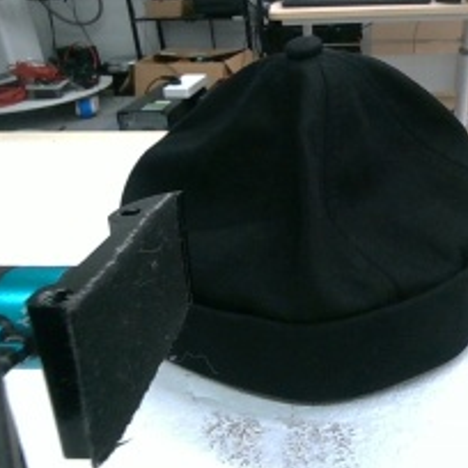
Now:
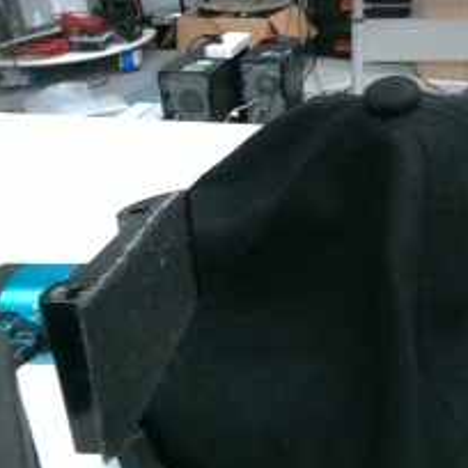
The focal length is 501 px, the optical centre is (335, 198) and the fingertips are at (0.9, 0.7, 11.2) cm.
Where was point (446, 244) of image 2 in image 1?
[342, 136]
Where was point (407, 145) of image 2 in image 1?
[312, 73]
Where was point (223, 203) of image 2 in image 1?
[190, 137]
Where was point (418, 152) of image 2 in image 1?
[320, 77]
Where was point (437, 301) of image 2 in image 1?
[338, 175]
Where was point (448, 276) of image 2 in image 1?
[345, 158]
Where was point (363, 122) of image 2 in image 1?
[284, 64]
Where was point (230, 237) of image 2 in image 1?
[197, 152]
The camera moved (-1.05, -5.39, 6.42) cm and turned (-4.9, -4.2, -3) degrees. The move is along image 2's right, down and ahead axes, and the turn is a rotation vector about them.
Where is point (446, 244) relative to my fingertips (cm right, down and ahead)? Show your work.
In image 1: (342, 136)
Lens distortion: small
With the camera's turn undone = (342, 136) rotated by (4.9, 4.2, 3) degrees = (384, 93)
Parallax in y = 93 - 244 = -151 px
Pixels from centre = 93 - 198 = -105 px
Depth = (focal length * move down - pixels from centre * move ahead) / parallax = (501 * (-5.39) - (-105) * 6.42) / (-151) = (-2700.39 - (-674.1)) / (-151) = -2026.29 / (-151) = 13.4 cm
Right of the camera = (x - centre x) * depth / focal length = (446 - 335) * 13.4 / 501 = 3.0 cm
Down from the camera = (y - centre y) * depth / focal length = (244 - 198) * 13.4 / 501 = 1.2 cm
From the fingertips = (right, down, depth) - fingertips = (3.0, 1.2, 13.4) - (0.9, 0.7, 11.2) = (2.1, 0.5, 2.2) cm
Is that point where the fingertips would close? no
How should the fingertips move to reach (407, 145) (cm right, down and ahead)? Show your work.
In image 1: (312, 73)
Lens distortion: small
With the camera's turn undone = (312, 73) rotated by (4.9, 4.2, 3) degrees = (357, 26)
Parallax in y = 26 - 145 = -119 px
Pixels from centre = 26 - 198 = -172 px
Depth = (focal length * move down - pixels from centre * move ahead) / parallax = (501 * (-5.39) - (-172) * 6.42) / (-119) = (-2700.39 - (-1104.24)) / (-119) = -1596.15 / (-119) = 13.4 cm
Right of the camera = (x - centre x) * depth / focal length = (407 - 335) * 13.4 / 501 = 1.9 cm
Down from the camera = (y - centre y) * depth / focal length = (145 - 198) * 13.4 / 501 = -1.4 cm
From the fingertips = (right, down, depth) - fingertips = (1.9, -1.4, 13.4) - (0.9, 0.7, 11.2) = (1.0, -2.1, 2.2) cm
Is that point where the fingertips would close? no
